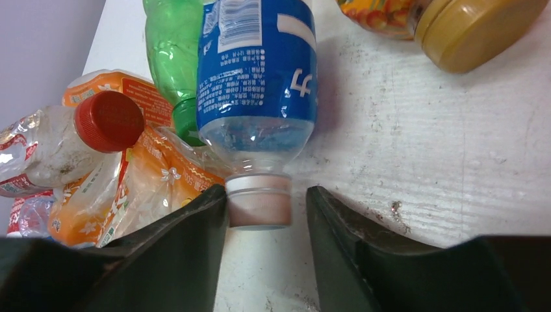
Of pixel column 314, row 40 and pixel column 68, row 116, the one with the larger depth is pixel column 68, row 116.
In camera coordinates, pixel column 375, row 48 has a depth of 153 mm.
The depth of pixel column 459, row 133 is 120 mm.
Depth comparison of pixel column 17, row 39 and pixel column 450, row 162: the farther is pixel column 17, row 39.
In this image, the depth of pixel column 511, row 181 is roughly 105 mm.
From pixel column 459, row 133 to pixel column 375, row 48 it is 64 mm.
Taking depth into account, pixel column 17, row 39 and pixel column 511, row 181 are 620 mm apart.
